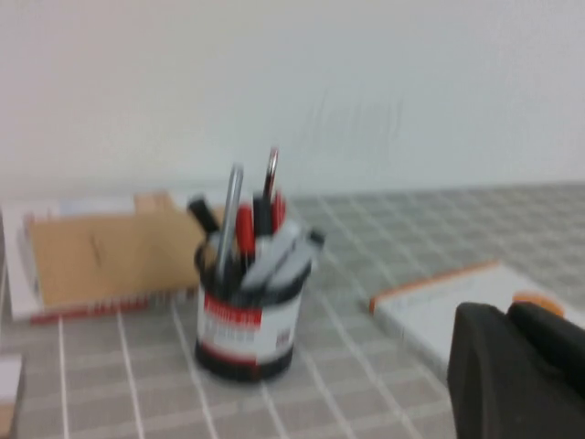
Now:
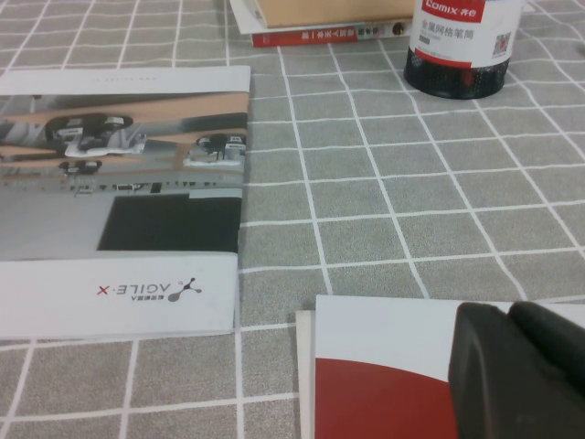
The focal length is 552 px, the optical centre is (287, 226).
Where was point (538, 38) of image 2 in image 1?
[324, 294]
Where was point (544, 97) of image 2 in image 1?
[328, 374]
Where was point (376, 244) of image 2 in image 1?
out of view
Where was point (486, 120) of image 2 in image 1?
[274, 415]
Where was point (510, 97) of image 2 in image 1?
[297, 376]
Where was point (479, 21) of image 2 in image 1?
[258, 326]
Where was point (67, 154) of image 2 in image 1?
out of view
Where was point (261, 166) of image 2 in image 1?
out of view
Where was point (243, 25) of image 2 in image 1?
[18, 301]
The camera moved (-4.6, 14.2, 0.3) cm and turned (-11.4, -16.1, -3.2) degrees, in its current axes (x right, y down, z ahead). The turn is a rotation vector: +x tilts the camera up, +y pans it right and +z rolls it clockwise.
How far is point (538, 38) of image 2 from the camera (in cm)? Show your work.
Match in image 1: (324, 294)
Lens distortion: small
With the camera's turn undone = (324, 294) rotated by (11.4, 16.1, 3.2) degrees = (486, 190)
Shift in y = 190 - 38 = 152 px
Pixels from centre = 190 - 226 = -36 px
Depth = (focal length × move down - pixels from centre × move ahead) / shift = (552 × 14.2 - (-36) × 0.3) / 152 = (7838.4 - (-10.8)) / 152 = 7849.2 / 152 = 51.6 cm
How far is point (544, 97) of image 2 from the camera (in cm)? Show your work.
Match in image 1: (328, 374)
Lens distortion: small
With the camera's turn undone = (328, 374) rotated by (11.4, 16.1, 3.2) degrees = (482, 272)
Shift in y = 272 - 97 = 175 px
Pixels from centre = 272 - 226 = 46 px
Depth = (focal length × move down - pixels from centre × move ahead) / shift = (552 × 14.2 - 46 × 0.3) / 175 = (7838.4 - 13.8) / 175 = 7824.6 / 175 = 44.7 cm
